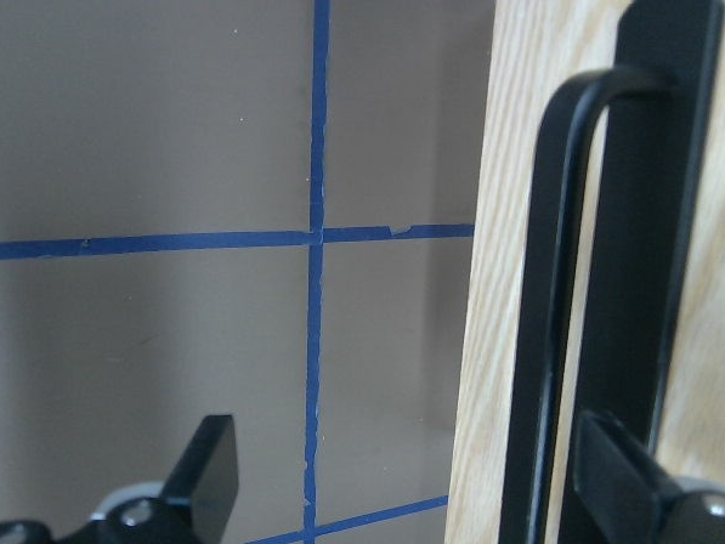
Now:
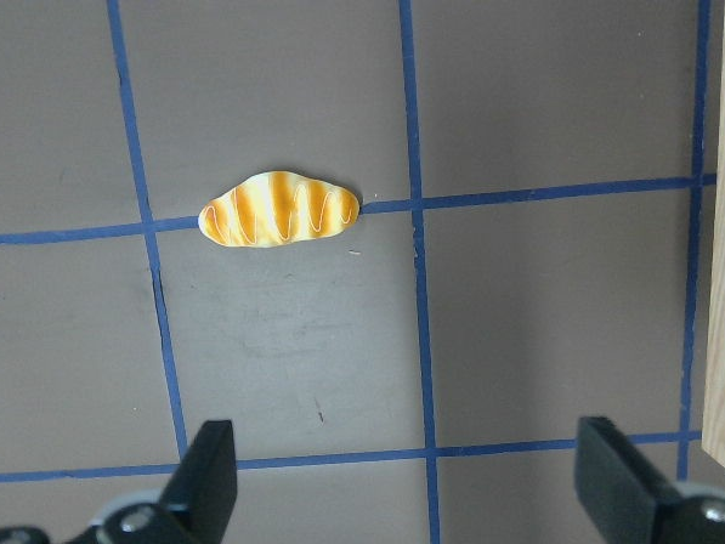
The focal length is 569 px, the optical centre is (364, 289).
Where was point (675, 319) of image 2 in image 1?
[295, 404]
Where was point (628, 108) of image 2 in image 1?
[223, 134]
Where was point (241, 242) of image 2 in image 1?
out of view
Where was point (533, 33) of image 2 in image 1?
[69, 0]
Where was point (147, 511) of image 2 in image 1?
on the gripper
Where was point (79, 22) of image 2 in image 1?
out of view
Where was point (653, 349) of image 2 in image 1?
[270, 440]
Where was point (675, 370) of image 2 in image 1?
[297, 463]
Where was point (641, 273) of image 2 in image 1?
[251, 351]
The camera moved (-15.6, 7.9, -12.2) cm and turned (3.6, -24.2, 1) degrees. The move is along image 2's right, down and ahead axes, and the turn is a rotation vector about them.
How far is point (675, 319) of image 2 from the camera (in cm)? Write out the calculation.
In image 1: (295, 404)
Lens distortion: small
Corrected for the turn = (295, 404) rotated by (-3.6, 24.2, -1) degrees = (545, 447)
Parallax in x = 545 - 675 = -130 px
Pixels from centre = 545 - 364 = 181 px
Depth = (focal length · move right - pixels from centre · move ahead) / parallax = (569 · (-15.6) - 181 · (-12.2)) / (-130) = (-8876.4 - (-2208.2)) / (-130) = -6668.2 / (-130) = 51.3 cm
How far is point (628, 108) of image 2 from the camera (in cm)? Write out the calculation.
In image 1: (223, 134)
Lens distortion: small
Corrected for the turn = (223, 134) rotated by (-3.6, 24.2, -1) degrees = (465, 175)
Parallax in x = 465 - 628 = -163 px
Pixels from centre = 465 - 364 = 101 px
Depth = (focal length · move right - pixels from centre · move ahead) / parallax = (569 · (-15.6) - 101 · (-12.2)) / (-163) = (-8876.4 - (-1232.2)) / (-163) = -7644.2 / (-163) = 46.9 cm
